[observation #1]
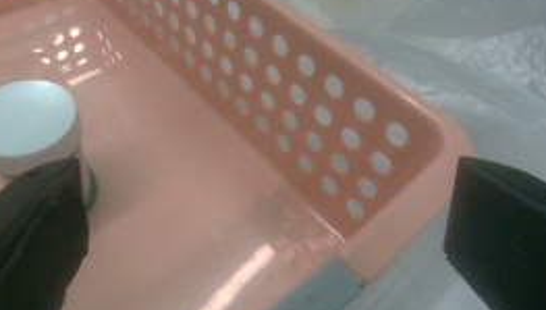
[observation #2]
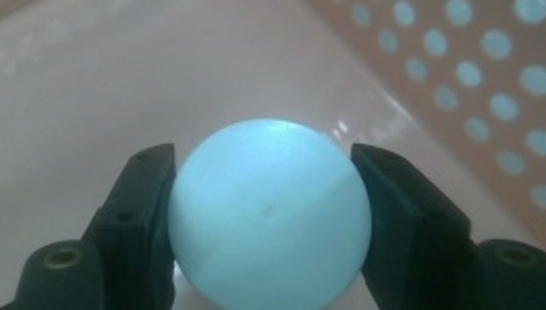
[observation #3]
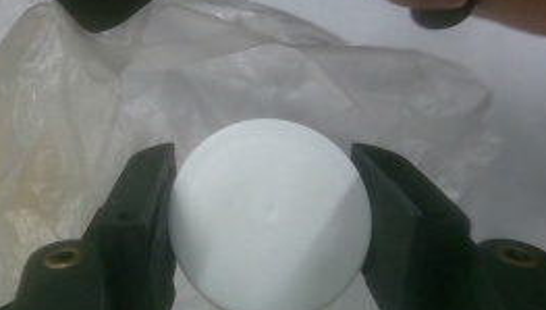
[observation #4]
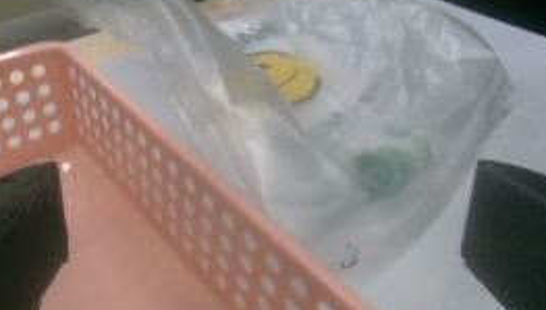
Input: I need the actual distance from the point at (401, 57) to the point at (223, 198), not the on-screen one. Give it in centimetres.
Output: about 29.7 cm
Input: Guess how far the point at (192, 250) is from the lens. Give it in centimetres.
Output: about 25.3 cm
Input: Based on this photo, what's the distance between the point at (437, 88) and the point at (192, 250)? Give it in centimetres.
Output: about 28.2 cm
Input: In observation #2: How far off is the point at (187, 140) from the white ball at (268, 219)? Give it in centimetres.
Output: about 10.8 cm
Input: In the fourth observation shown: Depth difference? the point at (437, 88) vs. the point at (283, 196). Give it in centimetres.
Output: about 13.2 cm
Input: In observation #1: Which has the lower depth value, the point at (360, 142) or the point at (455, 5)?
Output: the point at (360, 142)
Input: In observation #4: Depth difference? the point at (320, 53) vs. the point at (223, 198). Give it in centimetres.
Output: about 23.1 cm
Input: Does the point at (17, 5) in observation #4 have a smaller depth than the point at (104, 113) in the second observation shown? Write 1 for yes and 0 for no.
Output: 0
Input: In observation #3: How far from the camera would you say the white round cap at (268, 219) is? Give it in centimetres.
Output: about 7.5 cm
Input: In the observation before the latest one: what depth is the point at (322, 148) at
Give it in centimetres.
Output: about 8.1 cm
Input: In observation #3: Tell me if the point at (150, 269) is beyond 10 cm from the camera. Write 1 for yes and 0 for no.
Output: 0
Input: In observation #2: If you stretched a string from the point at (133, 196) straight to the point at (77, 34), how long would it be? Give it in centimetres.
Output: about 14.1 cm
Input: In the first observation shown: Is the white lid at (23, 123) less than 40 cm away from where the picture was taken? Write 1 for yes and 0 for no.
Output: 1
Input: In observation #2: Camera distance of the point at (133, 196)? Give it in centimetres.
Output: about 7.7 cm
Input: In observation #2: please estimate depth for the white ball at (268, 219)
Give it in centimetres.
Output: about 7.5 cm
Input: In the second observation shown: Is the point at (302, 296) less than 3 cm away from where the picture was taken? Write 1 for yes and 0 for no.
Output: 0
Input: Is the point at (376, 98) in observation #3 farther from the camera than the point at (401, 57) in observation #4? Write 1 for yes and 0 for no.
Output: 0
